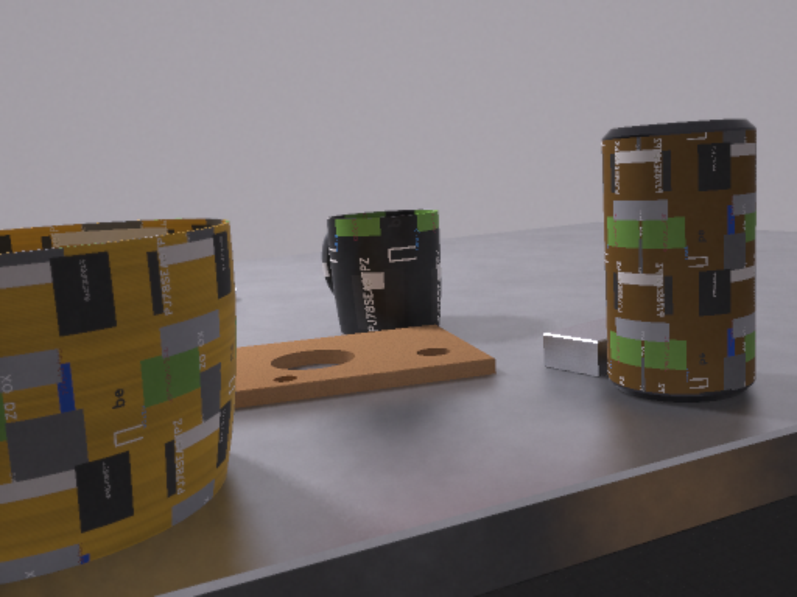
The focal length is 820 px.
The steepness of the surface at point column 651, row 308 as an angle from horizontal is 90°.
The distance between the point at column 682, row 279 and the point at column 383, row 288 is 9 in.
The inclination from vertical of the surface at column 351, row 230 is 0°.
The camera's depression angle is 9°.
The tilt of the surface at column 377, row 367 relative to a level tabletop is 2°.
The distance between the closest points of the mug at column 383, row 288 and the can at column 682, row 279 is 6 in.
